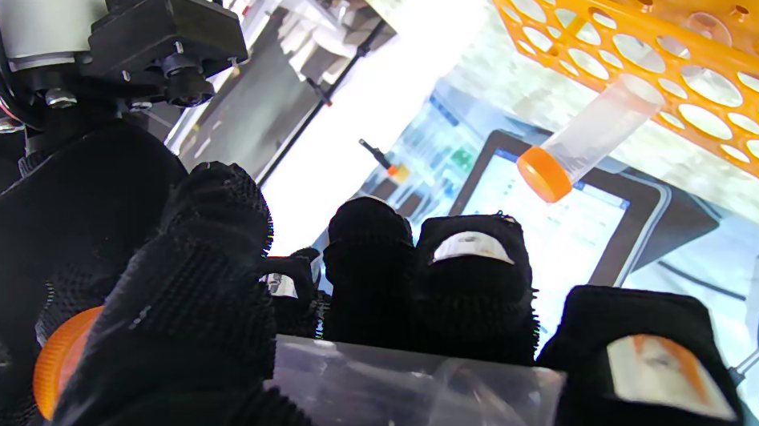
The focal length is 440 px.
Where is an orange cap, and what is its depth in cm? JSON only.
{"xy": [541, 170], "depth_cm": 24.6}
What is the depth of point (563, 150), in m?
0.250
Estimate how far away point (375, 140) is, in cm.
115.6
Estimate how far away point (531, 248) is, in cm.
77.5
